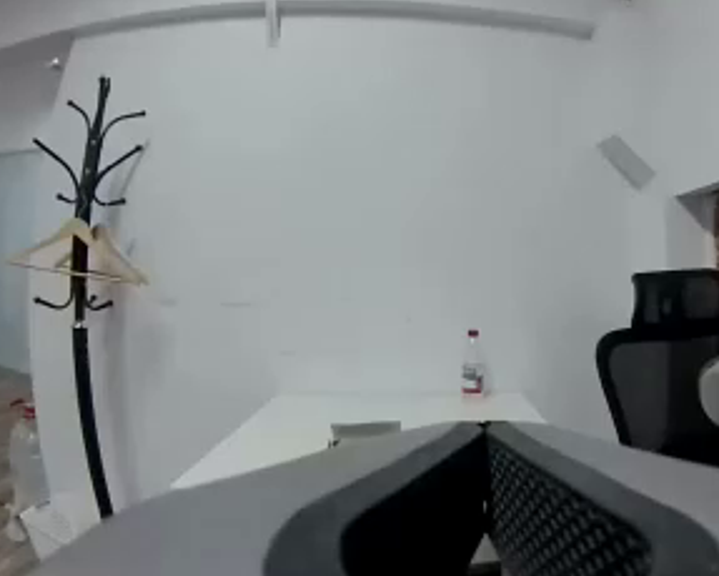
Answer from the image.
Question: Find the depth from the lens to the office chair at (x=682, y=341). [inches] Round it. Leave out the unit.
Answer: 29

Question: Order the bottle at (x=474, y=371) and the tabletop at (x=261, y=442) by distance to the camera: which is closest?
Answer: tabletop

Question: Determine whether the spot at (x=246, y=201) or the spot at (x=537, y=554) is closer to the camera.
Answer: spot at (x=537, y=554)

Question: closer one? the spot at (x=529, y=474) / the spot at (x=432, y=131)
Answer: spot at (x=529, y=474)

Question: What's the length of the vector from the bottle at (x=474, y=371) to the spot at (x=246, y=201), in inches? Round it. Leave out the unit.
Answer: 39

